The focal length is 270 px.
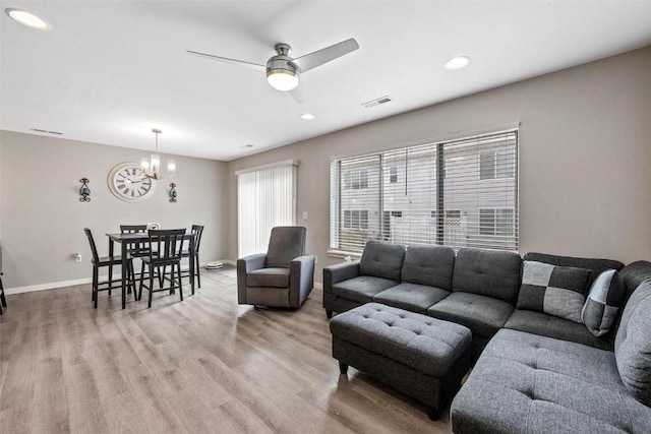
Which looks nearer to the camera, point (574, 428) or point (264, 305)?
point (574, 428)

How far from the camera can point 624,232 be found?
207cm

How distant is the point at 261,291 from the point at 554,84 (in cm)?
361

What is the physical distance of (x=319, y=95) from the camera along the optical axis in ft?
9.14

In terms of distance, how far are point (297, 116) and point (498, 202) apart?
8.10ft

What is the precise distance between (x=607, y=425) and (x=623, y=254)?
1.76 m

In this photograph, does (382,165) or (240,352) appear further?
(382,165)

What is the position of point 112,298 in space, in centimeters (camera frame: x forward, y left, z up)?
(388, 306, -117)

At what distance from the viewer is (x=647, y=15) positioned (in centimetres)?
167

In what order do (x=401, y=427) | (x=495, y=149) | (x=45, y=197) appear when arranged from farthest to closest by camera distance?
1. (x=45, y=197)
2. (x=495, y=149)
3. (x=401, y=427)

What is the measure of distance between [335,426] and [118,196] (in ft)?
17.5

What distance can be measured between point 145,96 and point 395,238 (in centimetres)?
322

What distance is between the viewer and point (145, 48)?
199cm

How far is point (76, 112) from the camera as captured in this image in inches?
127

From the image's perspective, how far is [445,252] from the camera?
2777mm

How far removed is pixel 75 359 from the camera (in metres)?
2.26

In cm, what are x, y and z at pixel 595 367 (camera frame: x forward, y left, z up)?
(134, -134, -75)

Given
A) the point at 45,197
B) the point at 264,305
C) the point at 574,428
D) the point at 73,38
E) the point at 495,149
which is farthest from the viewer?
the point at 45,197

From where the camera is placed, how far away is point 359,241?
3.85 metres

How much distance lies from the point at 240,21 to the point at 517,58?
6.85 feet

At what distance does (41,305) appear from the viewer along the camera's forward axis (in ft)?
11.6

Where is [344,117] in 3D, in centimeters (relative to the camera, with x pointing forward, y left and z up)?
(346, -24, 128)

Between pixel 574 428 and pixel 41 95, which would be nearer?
pixel 574 428
